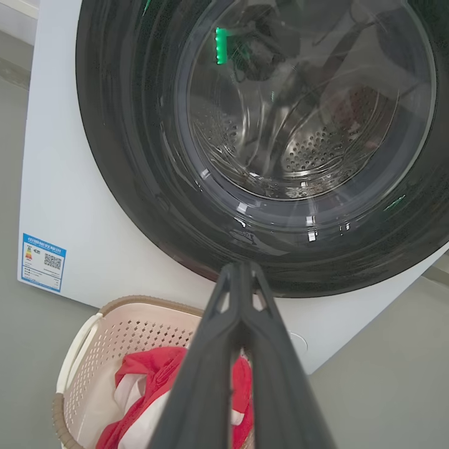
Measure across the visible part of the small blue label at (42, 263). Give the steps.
Actual span ≈ 6.7 cm
Edges: (21, 256), (63, 270)
Apparent span = √((63 − 21)² + (270 − 256)²) = 44 px
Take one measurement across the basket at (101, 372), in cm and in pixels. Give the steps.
Actual span ≈ 19.5 cm
Edges: (54, 424), (166, 301)
Apparent span = √((166 − 54)² + (424 − 301)²) = 166 px
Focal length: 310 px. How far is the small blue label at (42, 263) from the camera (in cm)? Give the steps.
Distance = focal length × actual span / apparent span = 310 × 6.7 / 44 = 47.2 cm
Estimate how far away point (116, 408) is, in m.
0.421
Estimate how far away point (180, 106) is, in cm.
34.0
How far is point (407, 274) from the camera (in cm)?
45.1
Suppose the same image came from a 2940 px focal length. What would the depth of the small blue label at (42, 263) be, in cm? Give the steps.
Distance = focal length × actual span / apparent span = 2940 × 6.7 / 44 = 447.7 cm
